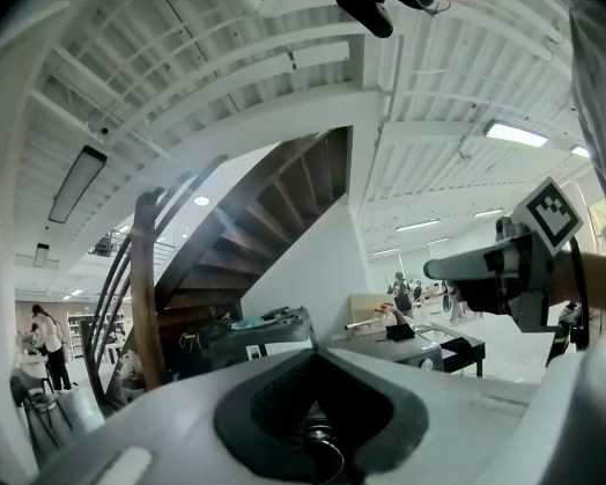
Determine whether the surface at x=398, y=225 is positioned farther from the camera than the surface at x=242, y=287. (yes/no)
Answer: Yes
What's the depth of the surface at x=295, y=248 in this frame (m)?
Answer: 2.3m
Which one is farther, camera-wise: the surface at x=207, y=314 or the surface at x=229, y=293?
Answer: The surface at x=229, y=293
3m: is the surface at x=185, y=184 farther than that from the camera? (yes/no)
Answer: No
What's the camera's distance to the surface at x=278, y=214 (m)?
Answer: 1.8m
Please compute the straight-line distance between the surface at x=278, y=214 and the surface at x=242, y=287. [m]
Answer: 1.0m
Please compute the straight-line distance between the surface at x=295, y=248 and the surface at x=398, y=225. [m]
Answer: 2.8m
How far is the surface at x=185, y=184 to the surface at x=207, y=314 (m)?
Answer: 1.4m
